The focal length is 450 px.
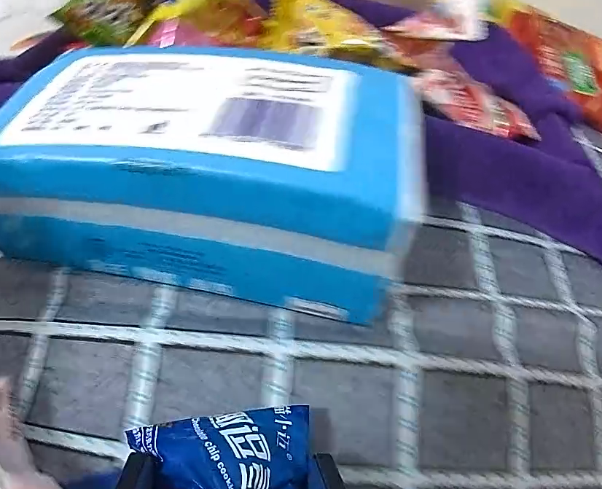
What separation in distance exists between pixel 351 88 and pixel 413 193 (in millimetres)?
53

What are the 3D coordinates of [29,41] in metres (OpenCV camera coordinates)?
(-0.257, -0.227, 0.365)

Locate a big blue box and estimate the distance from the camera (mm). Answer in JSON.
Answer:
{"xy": [193, 177], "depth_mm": 121}

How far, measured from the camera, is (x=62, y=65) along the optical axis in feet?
0.543

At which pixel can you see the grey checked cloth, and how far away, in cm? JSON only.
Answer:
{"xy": [514, 410], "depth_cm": 13.7}

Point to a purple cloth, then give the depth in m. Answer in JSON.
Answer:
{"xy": [536, 162], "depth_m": 0.189}

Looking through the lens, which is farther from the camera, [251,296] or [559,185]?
[559,185]

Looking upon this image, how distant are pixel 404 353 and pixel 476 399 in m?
0.030

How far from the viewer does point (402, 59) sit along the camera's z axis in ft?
0.721

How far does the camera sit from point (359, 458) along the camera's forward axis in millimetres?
122

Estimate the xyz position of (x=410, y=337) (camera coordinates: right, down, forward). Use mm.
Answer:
(39, 31, 152)

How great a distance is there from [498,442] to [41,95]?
8.17 inches

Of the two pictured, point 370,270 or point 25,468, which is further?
point 370,270

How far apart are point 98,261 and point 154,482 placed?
8.9 centimetres

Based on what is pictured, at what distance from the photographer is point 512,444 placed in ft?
0.423

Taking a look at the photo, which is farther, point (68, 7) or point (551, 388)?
point (68, 7)

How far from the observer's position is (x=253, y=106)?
5.45 inches

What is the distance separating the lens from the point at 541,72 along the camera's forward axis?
0.278 m

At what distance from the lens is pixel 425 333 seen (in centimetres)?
15.4

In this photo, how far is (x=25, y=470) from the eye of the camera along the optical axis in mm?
92
